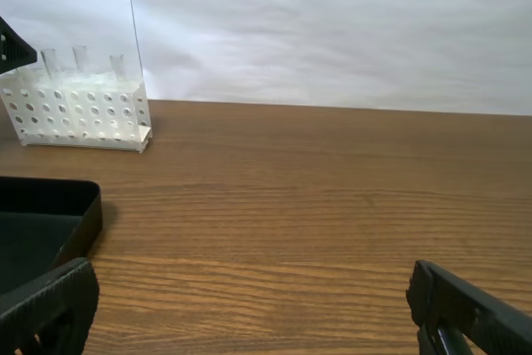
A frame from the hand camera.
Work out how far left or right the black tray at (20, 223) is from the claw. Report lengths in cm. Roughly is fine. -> Looks like 25 centimeters left.
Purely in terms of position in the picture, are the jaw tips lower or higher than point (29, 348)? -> In the picture, the jaw tips appear higher than point (29, 348).
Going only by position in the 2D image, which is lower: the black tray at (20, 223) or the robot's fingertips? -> The robot's fingertips are lower in the 2D image.
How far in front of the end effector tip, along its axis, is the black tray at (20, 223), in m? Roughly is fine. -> I'd say 0.16 meters.
